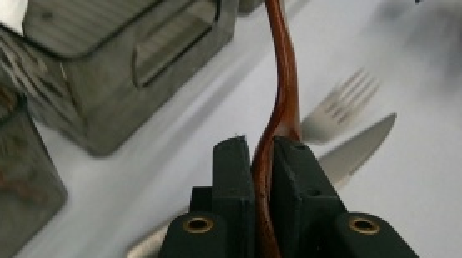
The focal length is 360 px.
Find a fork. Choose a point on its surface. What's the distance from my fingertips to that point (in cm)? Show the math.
Where the fingertips would meet: at (257, 168), depth ≈ 11.4 cm
Fork: at (329, 120), depth ≈ 24.7 cm
Forward = object depth − fingertip depth = 24.7 − 11.4 = 13.3 cm
Right of the fingertips ≈ 6.0 cm
Down from the fingertips ≈ -2.4 cm
Total distance = √(forward² + right² + down²) = √(13.3² + 6.0² + (-2.4)²) = 14.8 cm
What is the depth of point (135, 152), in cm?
21.7
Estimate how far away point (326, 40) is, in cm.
30.1
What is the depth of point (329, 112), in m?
0.25
